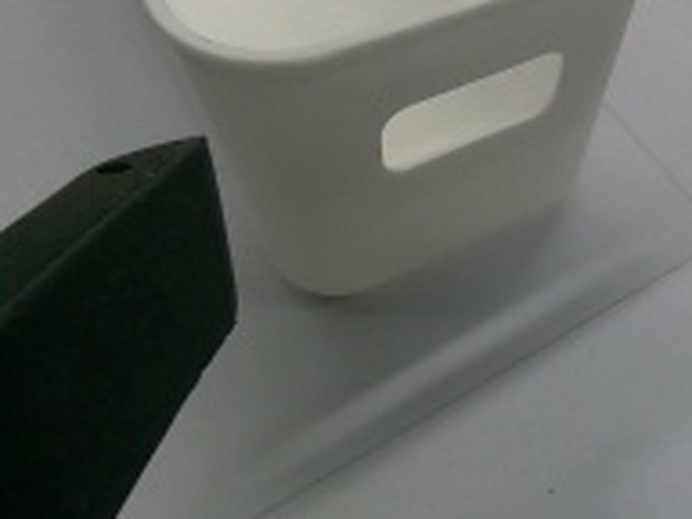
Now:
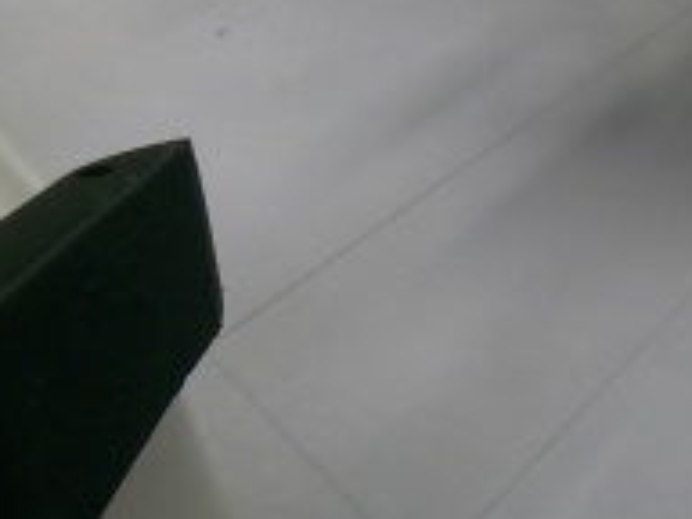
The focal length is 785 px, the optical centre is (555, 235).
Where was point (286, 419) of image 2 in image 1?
[614, 100]
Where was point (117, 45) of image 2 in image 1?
out of view
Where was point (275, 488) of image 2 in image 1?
[605, 147]
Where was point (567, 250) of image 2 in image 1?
out of view
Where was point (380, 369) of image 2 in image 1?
out of view
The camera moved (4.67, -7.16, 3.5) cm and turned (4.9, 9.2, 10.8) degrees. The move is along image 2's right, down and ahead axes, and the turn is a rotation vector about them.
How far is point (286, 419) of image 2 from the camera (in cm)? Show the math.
Same point in image 1: (614, 100)
Lens distortion: small
Corrected for the turn = (614, 100) rotated by (-4.9, -9.2, -10.8) degrees = (468, 171)
Disparity in y = 171 - 419 = -248 px
Pixels from centre = 171 - 235 = -64 px
Depth = (focal length × move down - pixels from centre × move ahead) / disparity = (785 × (-7.16) - (-64) × 3.5) / (-248) = (-5620.6 - (-224)) / (-248) = -5396.6 / (-248) = 21.8 cm
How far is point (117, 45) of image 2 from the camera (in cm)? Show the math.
Same point in image 1: out of view, so can't triangulate
Estimated depth ≈ 30.1 cm
